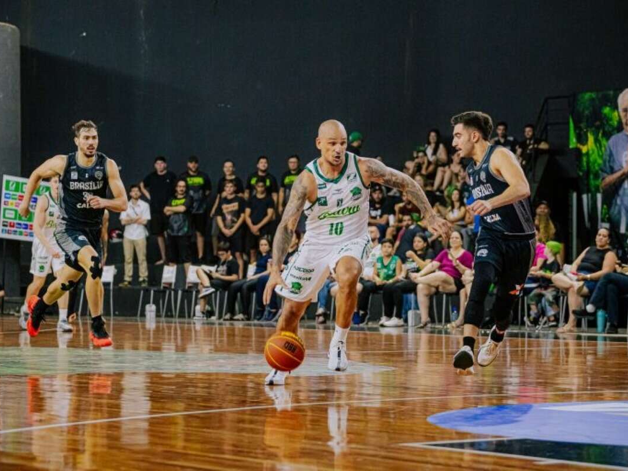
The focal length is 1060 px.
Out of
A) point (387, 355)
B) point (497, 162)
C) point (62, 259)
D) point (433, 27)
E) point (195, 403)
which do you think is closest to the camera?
point (195, 403)

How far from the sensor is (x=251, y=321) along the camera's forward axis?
56.3 ft

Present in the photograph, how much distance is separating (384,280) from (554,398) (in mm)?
10559

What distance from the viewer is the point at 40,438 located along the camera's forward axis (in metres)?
4.10

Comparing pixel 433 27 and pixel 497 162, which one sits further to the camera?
pixel 433 27

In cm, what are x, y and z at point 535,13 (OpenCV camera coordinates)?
(398, -398, 1897)

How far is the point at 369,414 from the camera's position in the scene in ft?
16.1

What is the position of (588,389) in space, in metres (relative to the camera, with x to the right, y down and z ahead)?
(1.62, 0.91, 6.22)

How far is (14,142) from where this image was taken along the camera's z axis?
73.7 feet

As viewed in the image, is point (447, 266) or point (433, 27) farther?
point (433, 27)

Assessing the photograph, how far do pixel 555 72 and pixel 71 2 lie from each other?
12000 mm

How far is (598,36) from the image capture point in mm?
18264

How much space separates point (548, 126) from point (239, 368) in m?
12.1

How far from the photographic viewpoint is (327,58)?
71.3ft

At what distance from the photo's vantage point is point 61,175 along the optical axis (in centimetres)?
986

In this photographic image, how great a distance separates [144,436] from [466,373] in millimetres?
3500

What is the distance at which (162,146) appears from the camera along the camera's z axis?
23.8 meters

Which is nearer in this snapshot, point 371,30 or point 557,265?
point 557,265

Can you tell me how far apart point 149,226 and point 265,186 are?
3769mm

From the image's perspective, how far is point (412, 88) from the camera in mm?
20524

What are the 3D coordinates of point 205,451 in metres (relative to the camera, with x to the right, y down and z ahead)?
(-0.39, 0.78, 3.85)

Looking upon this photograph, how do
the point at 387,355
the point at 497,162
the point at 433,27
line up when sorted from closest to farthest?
1. the point at 497,162
2. the point at 387,355
3. the point at 433,27

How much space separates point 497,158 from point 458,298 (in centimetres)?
910
